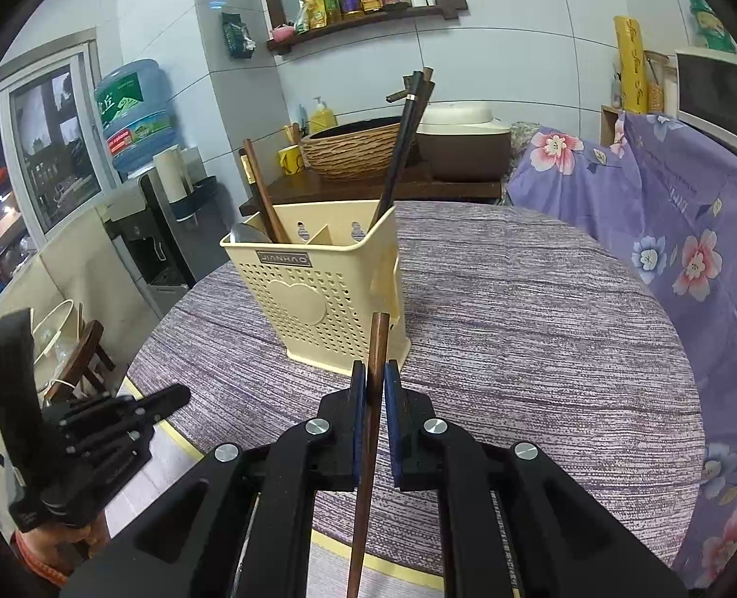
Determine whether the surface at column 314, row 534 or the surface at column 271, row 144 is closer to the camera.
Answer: surface at column 314, row 534
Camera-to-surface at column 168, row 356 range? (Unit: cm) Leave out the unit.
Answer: 36.3
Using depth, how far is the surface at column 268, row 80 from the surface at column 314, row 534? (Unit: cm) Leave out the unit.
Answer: 131.3
